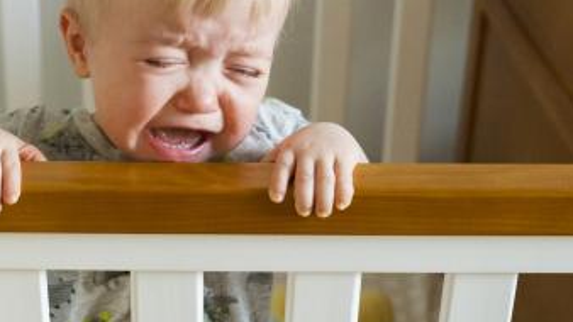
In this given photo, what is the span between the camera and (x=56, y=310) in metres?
0.86

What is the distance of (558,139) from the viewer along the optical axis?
106 cm

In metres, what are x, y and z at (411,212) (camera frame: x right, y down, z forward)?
(0.07, 0.03, 0.65)

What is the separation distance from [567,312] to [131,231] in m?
0.52

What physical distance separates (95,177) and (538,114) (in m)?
0.62

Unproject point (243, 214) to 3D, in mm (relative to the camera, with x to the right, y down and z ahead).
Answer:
(-25, 31, 641)

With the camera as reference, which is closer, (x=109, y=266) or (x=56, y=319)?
(x=109, y=266)

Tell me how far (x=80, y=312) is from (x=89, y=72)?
0.19 m

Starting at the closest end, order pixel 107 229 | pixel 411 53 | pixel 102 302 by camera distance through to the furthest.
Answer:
pixel 107 229 < pixel 102 302 < pixel 411 53

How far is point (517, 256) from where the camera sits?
2.23ft

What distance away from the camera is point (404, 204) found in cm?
64

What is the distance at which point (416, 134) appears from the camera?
56.6 inches

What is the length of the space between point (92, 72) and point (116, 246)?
0.56 feet

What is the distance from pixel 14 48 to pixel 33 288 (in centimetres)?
74

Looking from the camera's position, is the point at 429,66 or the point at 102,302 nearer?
the point at 102,302

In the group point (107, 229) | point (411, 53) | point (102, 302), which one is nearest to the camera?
point (107, 229)

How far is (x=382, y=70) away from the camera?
5.11 feet

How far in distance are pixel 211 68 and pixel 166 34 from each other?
4cm

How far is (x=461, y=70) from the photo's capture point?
1.56 metres

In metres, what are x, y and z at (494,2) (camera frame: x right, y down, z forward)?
(0.23, -0.18, 1.28)

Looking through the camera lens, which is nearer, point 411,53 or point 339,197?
point 339,197

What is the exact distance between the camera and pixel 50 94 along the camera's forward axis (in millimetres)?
1516

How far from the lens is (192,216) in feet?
2.09
